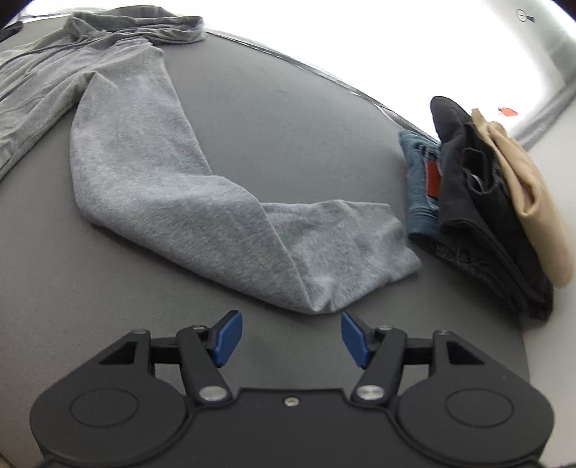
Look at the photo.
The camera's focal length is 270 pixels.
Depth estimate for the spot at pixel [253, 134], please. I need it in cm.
28.6 centimetres.
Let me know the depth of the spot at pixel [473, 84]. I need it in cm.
39.2 centimetres.
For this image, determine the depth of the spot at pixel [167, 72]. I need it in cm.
29.4 centimetres.
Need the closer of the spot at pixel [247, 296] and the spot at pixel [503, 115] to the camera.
The spot at pixel [247, 296].
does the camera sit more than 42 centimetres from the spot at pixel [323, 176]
No.
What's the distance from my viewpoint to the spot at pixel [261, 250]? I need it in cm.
18.7 centimetres.
